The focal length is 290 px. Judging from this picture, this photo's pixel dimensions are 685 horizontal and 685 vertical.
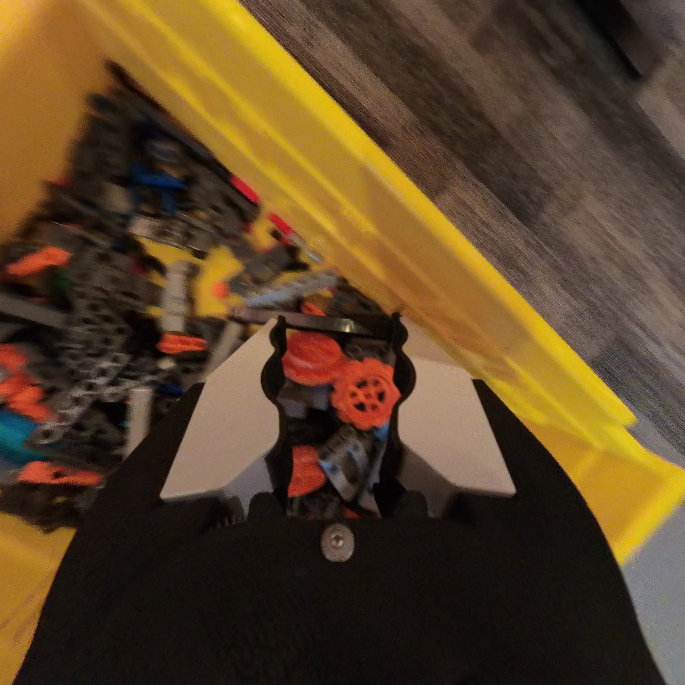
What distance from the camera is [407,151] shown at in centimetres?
83.4

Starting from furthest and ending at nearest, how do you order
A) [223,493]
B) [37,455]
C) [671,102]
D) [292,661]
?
1. [671,102]
2. [37,455]
3. [223,493]
4. [292,661]

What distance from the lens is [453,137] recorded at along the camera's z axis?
33.26 inches

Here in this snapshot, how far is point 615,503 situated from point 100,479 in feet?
0.74

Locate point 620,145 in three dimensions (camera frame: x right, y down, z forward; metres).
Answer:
(0.878, -0.622, 0.908)

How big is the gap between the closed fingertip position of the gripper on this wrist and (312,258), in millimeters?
40

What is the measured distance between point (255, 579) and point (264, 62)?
0.348 ft

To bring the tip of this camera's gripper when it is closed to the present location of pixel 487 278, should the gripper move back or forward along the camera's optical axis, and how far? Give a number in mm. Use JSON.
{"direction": "back", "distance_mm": 74}

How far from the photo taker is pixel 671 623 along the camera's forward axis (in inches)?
9.85

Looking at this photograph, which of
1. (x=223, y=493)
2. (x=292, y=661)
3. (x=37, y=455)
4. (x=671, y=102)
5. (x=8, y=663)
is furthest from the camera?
(x=671, y=102)

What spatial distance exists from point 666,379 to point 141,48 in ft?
5.26

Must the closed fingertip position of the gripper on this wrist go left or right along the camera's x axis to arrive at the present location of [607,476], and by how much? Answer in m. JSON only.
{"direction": "right", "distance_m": 0.105}

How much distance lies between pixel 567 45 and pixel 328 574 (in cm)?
138.6

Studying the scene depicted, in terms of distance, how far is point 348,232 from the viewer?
0.370ft

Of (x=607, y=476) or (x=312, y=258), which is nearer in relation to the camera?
(x=607, y=476)

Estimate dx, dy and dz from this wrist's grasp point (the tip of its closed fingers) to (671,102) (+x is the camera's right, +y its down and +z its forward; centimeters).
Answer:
(104.1, -74.2, 75.3)

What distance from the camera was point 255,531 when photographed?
0.169ft

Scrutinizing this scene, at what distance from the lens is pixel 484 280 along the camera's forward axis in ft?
0.26

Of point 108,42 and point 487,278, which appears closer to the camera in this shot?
point 487,278

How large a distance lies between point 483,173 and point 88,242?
1023 mm

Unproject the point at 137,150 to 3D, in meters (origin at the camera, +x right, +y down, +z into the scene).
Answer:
(-0.105, -0.099, 0.148)

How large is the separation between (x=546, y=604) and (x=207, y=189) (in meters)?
0.19

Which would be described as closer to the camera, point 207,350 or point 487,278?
point 487,278

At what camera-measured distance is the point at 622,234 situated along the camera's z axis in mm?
953

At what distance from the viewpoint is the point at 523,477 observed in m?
0.06

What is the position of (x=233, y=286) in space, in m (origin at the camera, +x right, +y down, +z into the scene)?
(-0.060, -0.031, 0.159)

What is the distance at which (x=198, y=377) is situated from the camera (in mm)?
151
